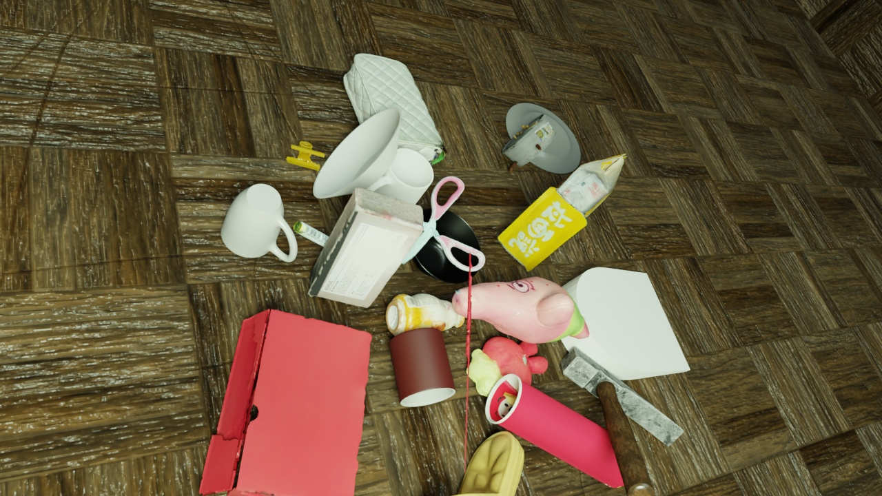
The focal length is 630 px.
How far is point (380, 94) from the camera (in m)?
1.02
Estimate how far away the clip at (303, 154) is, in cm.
95.6
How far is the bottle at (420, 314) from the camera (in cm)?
88.0
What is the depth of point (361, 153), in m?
0.90
